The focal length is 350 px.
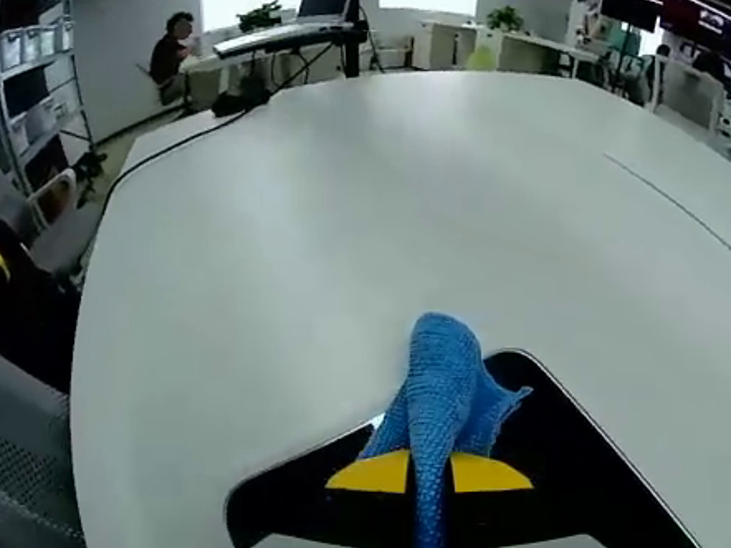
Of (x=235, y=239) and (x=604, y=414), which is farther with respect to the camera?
(x=235, y=239)

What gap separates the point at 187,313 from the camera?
188 millimetres

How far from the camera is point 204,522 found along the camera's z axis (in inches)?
4.13

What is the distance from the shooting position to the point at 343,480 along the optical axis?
0.08 m

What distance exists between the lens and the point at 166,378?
156 millimetres

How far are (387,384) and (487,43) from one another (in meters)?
3.89

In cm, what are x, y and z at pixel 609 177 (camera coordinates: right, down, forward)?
(26.3, -11.2, 30.6)

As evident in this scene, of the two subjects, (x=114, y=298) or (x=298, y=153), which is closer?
(x=114, y=298)

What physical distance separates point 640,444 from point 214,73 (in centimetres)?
289.0

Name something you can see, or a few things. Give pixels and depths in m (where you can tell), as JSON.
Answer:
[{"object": "blue cloth", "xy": [442, 393], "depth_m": 0.109}, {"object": "mirror", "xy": [606, 492]}]

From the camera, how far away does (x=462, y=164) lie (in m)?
0.31

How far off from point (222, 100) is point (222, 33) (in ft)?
6.93

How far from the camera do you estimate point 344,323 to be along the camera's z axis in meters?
0.18

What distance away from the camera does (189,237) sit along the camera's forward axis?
24.3cm

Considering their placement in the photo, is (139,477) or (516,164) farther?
(516,164)

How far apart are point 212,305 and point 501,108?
0.48 metres

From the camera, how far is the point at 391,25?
384.8 centimetres

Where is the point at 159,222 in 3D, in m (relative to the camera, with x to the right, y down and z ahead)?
(-0.181, -0.047, 0.265)
